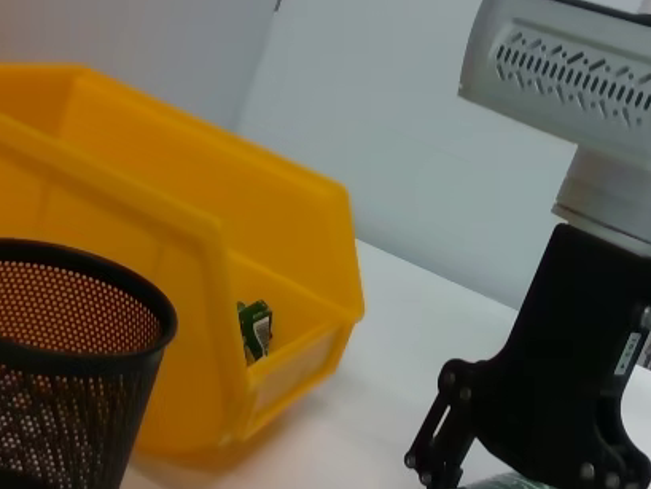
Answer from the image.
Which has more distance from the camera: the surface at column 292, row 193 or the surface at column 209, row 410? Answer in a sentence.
The surface at column 292, row 193 is deeper.
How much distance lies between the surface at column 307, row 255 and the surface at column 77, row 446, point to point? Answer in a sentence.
I get 0.229 metres.
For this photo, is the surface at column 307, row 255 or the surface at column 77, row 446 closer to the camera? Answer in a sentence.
The surface at column 77, row 446 is closer to the camera.
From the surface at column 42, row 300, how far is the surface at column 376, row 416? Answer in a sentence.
I get 0.249 metres.
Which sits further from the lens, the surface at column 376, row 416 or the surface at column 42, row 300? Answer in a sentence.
It's the surface at column 376, row 416.
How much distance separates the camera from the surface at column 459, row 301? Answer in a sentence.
The camera is 0.800 metres from the surface at column 459, row 301.
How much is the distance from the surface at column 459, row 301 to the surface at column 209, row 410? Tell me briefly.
approx 0.413 metres
